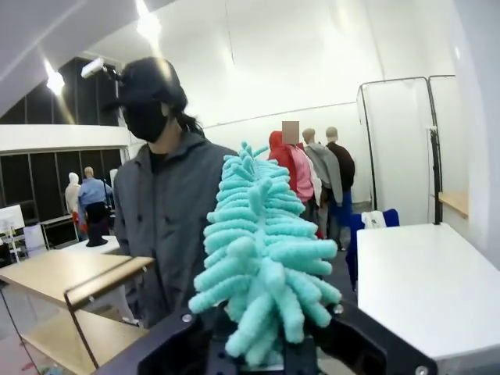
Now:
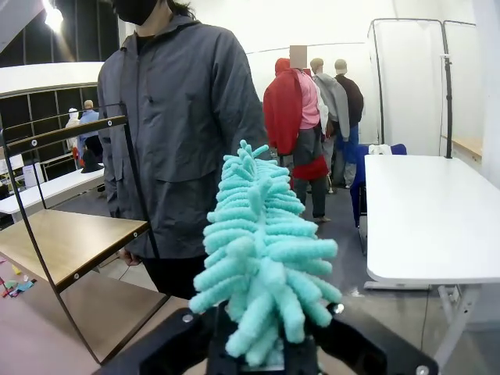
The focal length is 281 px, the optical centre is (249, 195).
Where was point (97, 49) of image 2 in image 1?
[95, 113]
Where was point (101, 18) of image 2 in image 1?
[99, 81]
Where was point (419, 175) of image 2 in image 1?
[408, 251]
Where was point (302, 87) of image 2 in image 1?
[296, 163]
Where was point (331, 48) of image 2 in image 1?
[323, 110]
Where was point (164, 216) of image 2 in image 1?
hidden
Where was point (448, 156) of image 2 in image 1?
[437, 222]
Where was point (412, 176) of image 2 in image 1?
[401, 253]
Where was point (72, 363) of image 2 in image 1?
out of view
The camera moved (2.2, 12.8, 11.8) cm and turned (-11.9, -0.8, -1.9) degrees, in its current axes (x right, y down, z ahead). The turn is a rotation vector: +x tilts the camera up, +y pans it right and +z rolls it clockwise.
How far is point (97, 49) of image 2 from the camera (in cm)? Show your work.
Same point in image 1: (95, 113)
Lens distortion: too large to triangulate
Depth by eye ≈ 519.9 cm
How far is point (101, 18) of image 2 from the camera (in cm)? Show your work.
Same point in image 1: (99, 81)
Lens distortion: too large to triangulate
Depth by eye ≈ 500.5 cm
